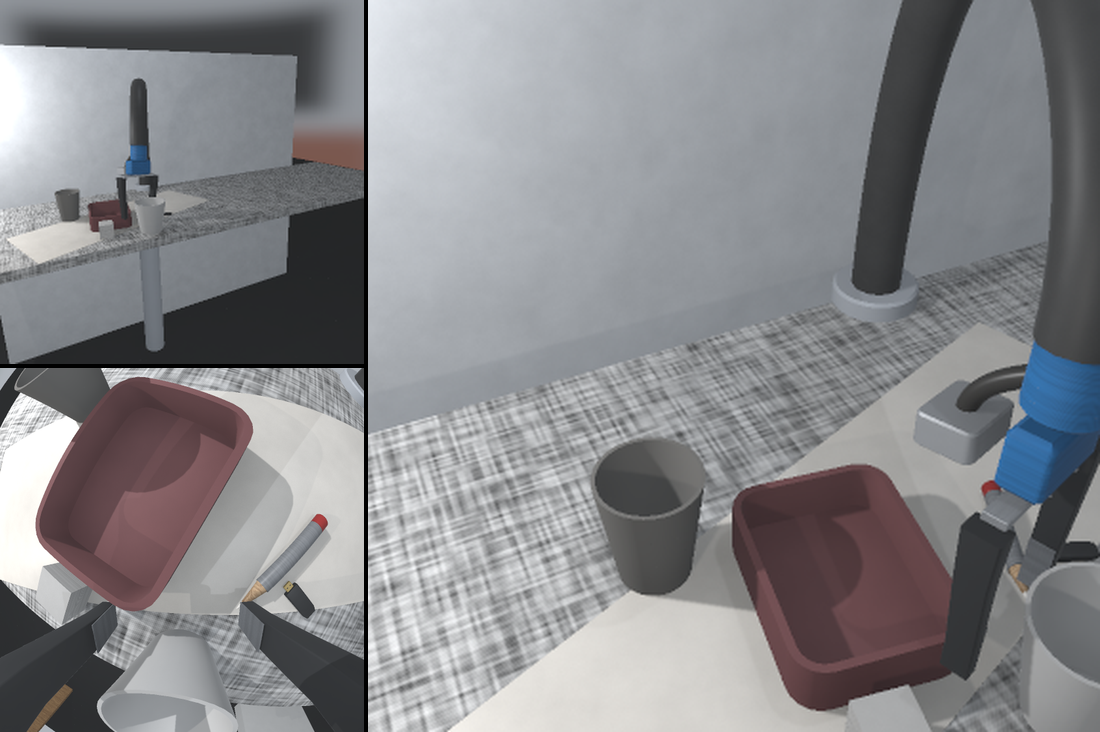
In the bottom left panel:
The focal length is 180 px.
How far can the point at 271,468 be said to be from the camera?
5.22 inches

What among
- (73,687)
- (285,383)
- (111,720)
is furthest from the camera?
(73,687)

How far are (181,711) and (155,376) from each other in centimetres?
34.4

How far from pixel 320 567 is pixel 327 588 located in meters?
0.027

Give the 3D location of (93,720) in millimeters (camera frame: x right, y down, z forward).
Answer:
(-1047, 2028, 1225)

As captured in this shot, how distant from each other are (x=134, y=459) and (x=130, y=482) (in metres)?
0.023

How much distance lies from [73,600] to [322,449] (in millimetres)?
280

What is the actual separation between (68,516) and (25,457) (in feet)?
0.476

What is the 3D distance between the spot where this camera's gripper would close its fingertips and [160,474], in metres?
0.114

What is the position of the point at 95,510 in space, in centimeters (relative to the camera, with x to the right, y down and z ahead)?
(-7.9, -3.7, 14.8)

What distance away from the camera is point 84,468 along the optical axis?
5.27 inches

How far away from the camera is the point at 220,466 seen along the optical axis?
13.4 cm

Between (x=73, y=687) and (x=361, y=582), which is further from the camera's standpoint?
(x=73, y=687)

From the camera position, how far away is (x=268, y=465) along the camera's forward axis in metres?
0.133

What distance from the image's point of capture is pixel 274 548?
139mm

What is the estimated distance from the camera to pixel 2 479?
16.5 cm

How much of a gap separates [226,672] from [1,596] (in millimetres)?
2314

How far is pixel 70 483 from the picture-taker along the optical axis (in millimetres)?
128

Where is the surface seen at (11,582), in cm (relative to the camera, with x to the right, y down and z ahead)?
(-25.4, 4.8, 17.5)

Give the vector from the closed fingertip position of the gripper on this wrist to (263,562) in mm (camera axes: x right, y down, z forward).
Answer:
(72, -37, 19)

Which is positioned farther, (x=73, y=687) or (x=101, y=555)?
(x=73, y=687)

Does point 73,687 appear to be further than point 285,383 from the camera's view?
Yes

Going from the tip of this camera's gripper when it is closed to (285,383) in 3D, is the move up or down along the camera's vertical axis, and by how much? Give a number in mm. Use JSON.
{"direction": "up", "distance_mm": 246}

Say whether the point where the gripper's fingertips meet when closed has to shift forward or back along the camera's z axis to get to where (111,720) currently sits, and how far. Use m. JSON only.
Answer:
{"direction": "back", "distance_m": 0.044}

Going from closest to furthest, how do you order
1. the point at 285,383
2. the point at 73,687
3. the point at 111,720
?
1. the point at 111,720
2. the point at 285,383
3. the point at 73,687

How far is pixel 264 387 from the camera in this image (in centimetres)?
12.3

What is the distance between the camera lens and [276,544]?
0.453ft
